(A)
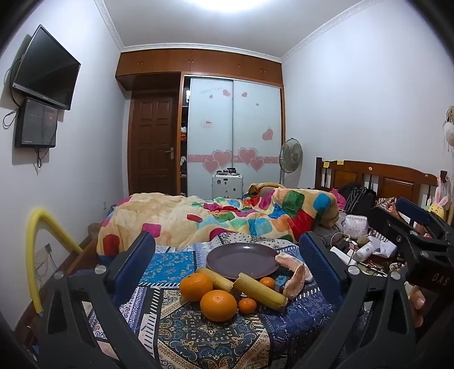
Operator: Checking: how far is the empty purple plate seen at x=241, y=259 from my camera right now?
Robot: 44.2 cm
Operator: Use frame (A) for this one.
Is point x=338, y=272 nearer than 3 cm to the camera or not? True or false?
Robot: False
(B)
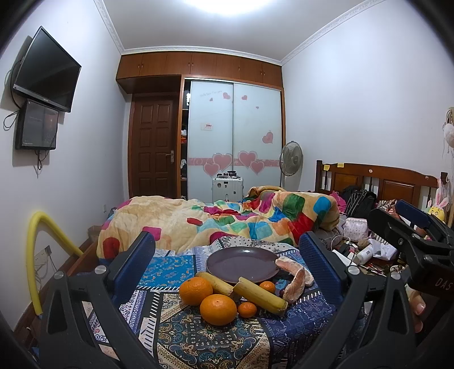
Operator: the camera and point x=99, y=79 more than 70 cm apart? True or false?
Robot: True
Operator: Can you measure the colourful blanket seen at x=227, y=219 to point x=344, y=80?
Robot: 171.2 cm
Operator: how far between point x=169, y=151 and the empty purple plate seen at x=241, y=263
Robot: 258.1 cm
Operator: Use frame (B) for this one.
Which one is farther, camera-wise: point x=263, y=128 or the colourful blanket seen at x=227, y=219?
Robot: Point x=263, y=128
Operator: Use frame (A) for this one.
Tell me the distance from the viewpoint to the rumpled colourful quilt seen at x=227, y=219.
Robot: 90.2 cm
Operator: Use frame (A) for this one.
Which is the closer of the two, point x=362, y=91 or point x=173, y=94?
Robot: Point x=362, y=91
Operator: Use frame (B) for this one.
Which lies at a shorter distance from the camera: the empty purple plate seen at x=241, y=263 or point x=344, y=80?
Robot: The empty purple plate seen at x=241, y=263
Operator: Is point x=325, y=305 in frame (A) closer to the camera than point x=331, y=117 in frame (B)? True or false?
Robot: True
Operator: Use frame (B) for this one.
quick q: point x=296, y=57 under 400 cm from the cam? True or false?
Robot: True
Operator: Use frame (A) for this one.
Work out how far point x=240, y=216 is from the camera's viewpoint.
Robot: 92.2 cm
